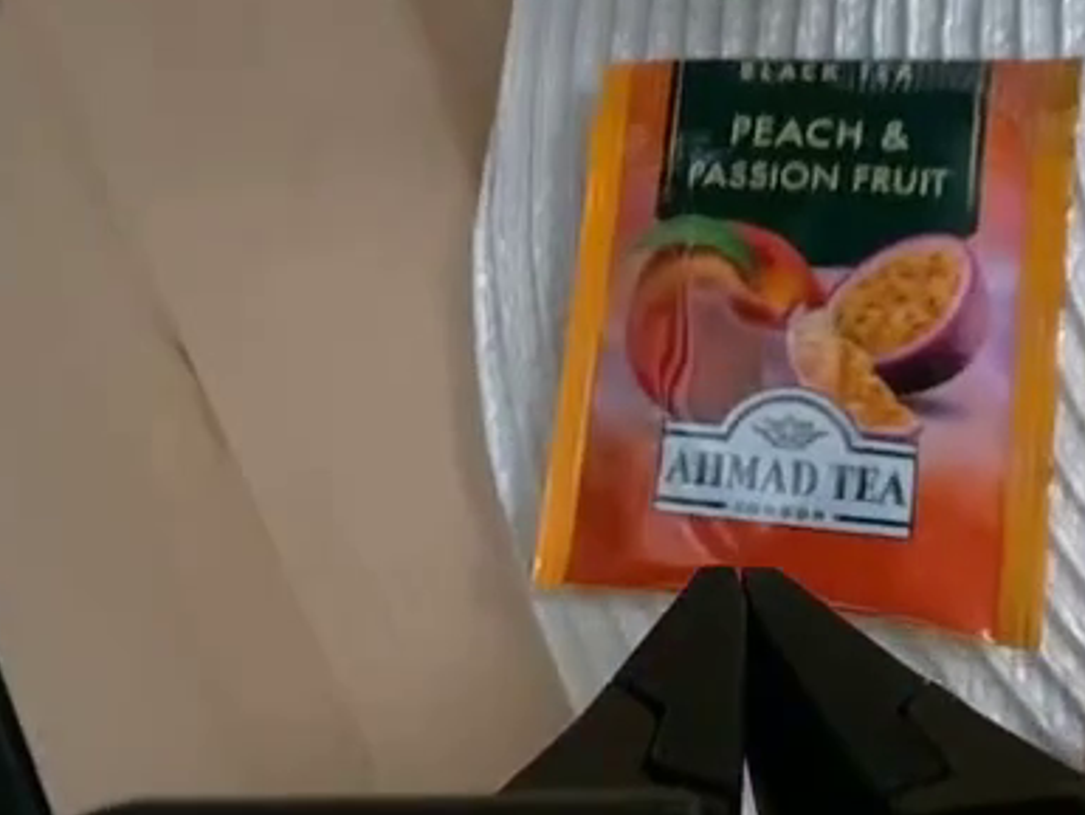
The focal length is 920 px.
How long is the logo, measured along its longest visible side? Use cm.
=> About 3.1cm.
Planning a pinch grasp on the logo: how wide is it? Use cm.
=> About 1.7cm.
